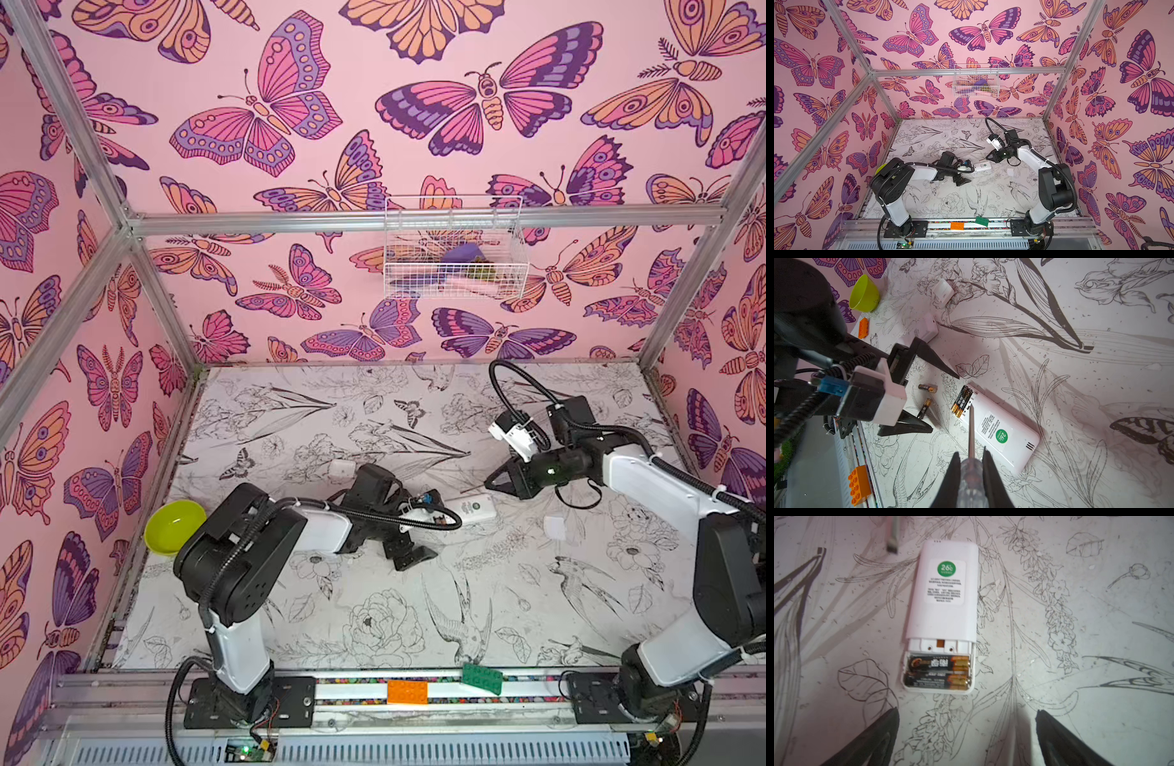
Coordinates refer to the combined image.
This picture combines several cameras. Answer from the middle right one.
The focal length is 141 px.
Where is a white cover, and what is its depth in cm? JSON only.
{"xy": [945, 292], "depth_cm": 30.4}
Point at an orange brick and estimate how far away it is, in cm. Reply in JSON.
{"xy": [863, 327], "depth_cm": 47.0}
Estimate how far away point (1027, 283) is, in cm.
22.1
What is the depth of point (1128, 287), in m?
0.16
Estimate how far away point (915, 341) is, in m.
0.19
